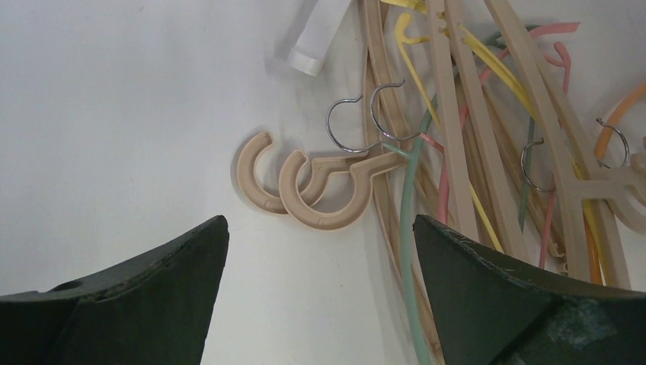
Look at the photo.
Next: point (231,282) or point (437,241), which is closer to the camera?
(1) point (437,241)
(2) point (231,282)

1

Depth reading at point (159,33)?
(1) 0.577 m
(2) 0.310 m

2

please estimate depth for point (226,93)
(1) 0.154 m
(2) 0.078 m
(3) 0.040 m
(4) 0.303 m

4

